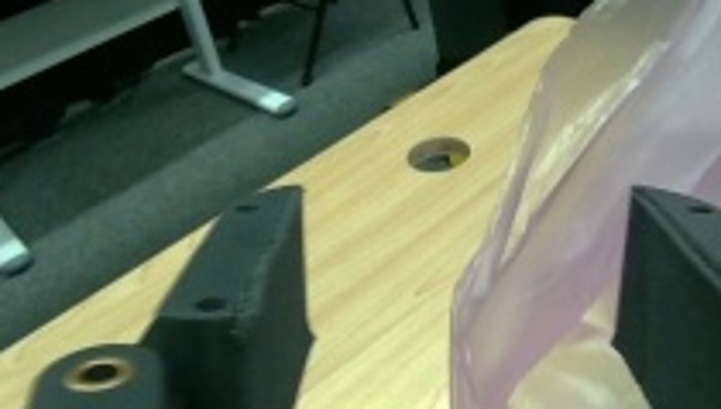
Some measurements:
Q1. The spot at <152, 94> — depth?
A1. It's about 231.0 centimeters away.

Q2. The spot at <636, 324> — depth?
A2. It's about 10.5 centimeters away.

Q3. The spot at <475, 228> — depth?
A3. It's about 50.0 centimeters away.

